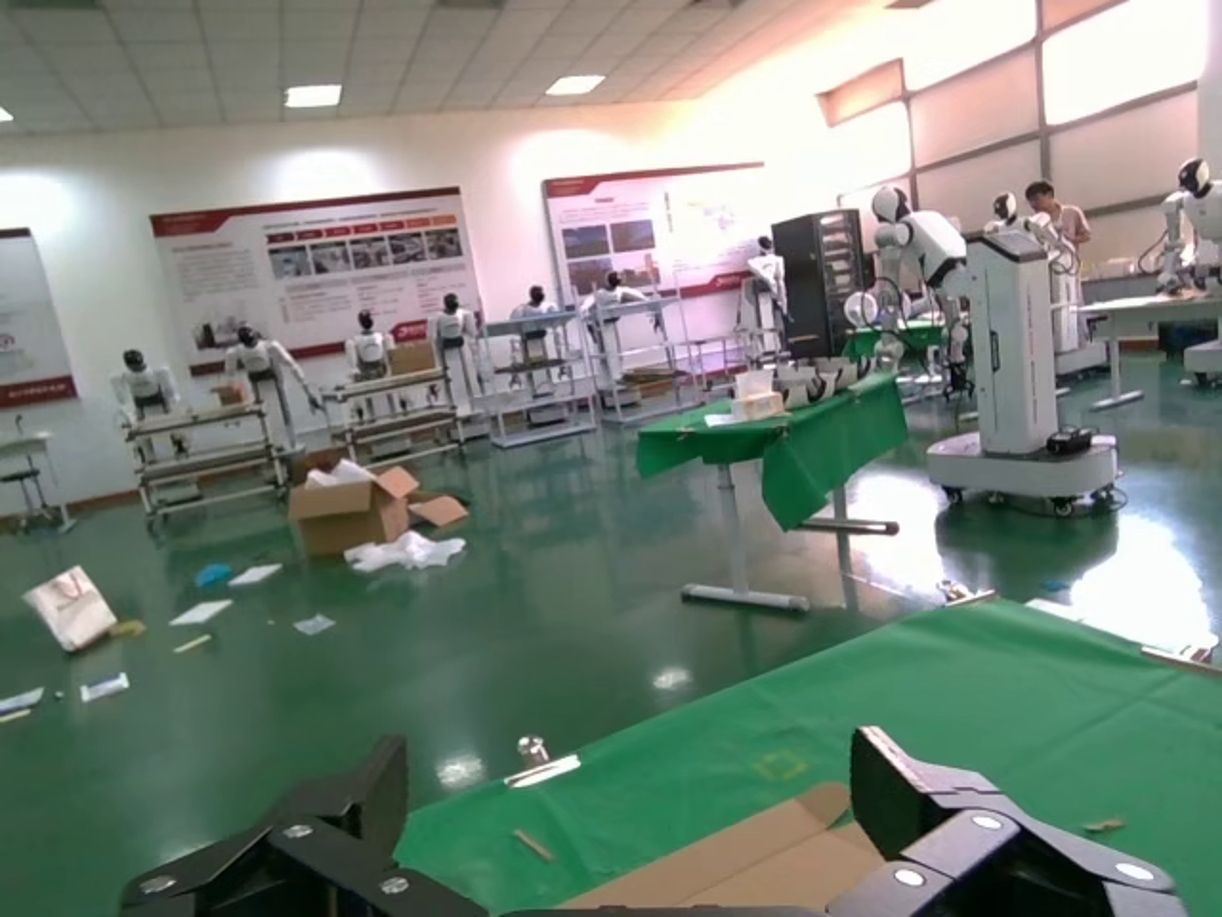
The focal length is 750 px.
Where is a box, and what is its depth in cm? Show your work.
Position in the image: (340, 516)
Opposite edges: (296, 524), (405, 503)
Span in pixels = √((405 − 296)² + (524 − 503)²) = 111 px
Physical span ≈ 62.8 cm
Distance from the camera = focal length × physical span ÷ span in pixels = 750 × 62.8 ÷ 111 = 424.3 cm
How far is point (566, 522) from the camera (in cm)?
438.5
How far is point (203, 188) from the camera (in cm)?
728.3
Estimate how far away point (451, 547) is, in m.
4.160
